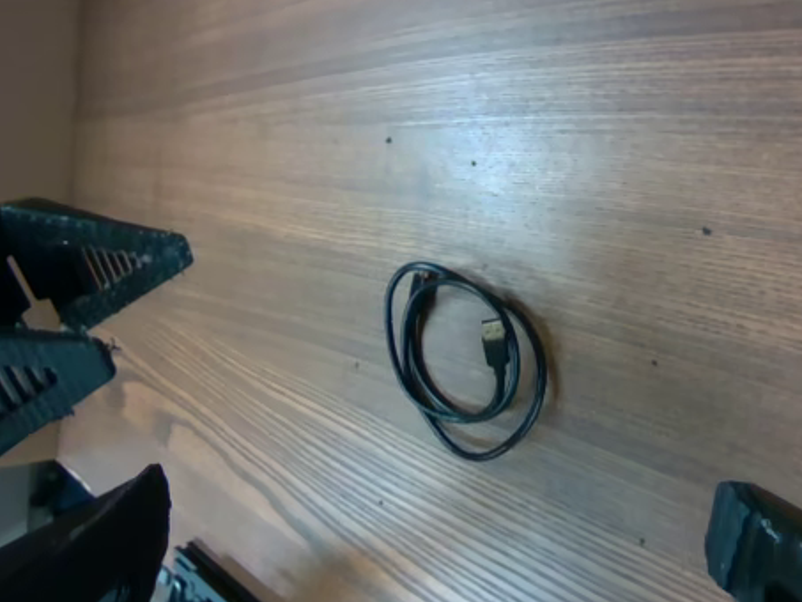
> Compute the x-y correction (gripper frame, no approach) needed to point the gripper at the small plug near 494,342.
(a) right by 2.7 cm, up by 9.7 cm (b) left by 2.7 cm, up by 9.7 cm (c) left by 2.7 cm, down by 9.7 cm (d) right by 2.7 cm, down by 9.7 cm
(d)
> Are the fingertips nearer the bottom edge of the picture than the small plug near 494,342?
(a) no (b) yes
(b)
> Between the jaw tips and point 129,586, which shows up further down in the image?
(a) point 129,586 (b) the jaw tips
(a)
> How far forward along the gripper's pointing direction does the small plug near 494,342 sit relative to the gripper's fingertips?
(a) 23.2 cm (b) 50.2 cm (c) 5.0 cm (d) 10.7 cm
(a)
